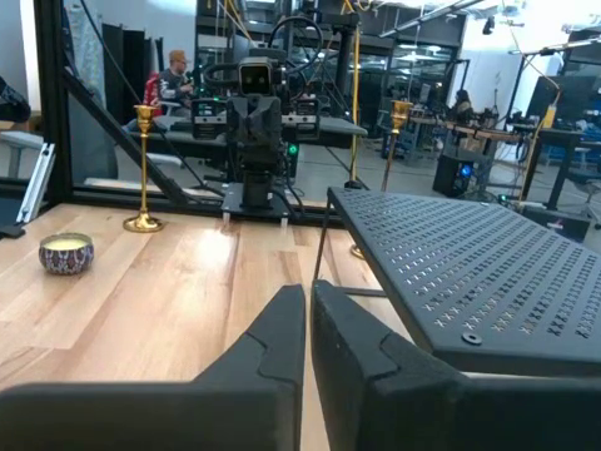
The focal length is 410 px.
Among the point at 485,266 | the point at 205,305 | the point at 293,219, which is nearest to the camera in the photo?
the point at 485,266

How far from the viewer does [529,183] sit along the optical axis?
4.340 m

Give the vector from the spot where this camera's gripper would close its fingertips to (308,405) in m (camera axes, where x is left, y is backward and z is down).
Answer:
(-0.004, -0.228, 0.130)

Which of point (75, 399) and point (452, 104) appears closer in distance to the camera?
point (75, 399)

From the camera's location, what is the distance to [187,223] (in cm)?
70.7

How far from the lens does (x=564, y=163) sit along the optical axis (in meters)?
4.161

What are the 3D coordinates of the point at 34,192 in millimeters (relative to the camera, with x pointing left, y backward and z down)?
(444, -642, -55)

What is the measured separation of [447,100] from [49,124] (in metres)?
4.820

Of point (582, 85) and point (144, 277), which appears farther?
point (582, 85)

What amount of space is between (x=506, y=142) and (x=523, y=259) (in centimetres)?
475.3

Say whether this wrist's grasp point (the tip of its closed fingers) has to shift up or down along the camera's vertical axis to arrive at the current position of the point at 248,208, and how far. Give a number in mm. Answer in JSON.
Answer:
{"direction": "up", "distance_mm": 51}

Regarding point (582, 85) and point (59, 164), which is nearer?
point (59, 164)

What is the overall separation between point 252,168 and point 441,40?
15.616 feet

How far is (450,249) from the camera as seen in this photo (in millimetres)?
338

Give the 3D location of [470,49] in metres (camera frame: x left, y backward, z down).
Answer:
(-1.896, -4.703, -1.977)

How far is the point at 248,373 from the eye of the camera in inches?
2.28

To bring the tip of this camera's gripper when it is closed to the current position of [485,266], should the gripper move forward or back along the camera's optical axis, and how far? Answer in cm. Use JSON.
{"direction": "forward", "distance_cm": 20.5}

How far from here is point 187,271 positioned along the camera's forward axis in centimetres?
53.4

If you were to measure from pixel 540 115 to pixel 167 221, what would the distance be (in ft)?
14.956

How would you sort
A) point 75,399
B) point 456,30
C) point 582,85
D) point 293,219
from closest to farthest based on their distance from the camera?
point 75,399, point 293,219, point 582,85, point 456,30

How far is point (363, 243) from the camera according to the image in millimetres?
335

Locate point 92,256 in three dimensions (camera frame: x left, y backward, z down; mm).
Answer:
(263, -493, 39)

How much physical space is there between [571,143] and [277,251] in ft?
13.850

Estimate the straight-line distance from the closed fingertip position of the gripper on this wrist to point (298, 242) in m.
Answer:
0.583

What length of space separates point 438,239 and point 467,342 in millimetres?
162

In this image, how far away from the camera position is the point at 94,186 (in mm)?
781

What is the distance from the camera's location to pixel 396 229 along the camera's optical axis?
1.216ft
